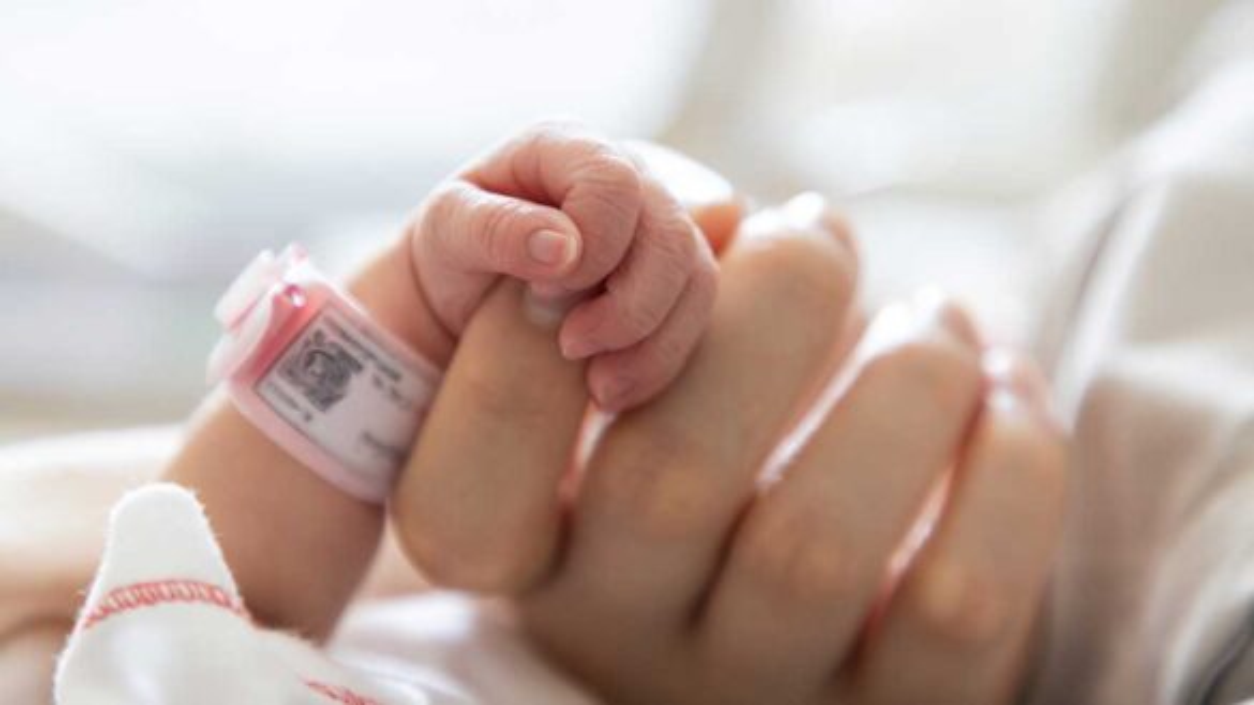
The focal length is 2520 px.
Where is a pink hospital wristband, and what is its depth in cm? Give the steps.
Location: (320, 373)
Edges: (239, 277), (399, 470)
Apparent span = √((399 - 239)² + (470 - 277)²) = 251 px
True span ≈ 2.9 cm
Distance from the camera = focal length · true span / apparent span = 2520 · 2.9 / 251 = 29.1 cm
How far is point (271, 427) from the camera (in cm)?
29.1
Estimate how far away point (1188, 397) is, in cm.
31.3
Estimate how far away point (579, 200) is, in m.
0.274
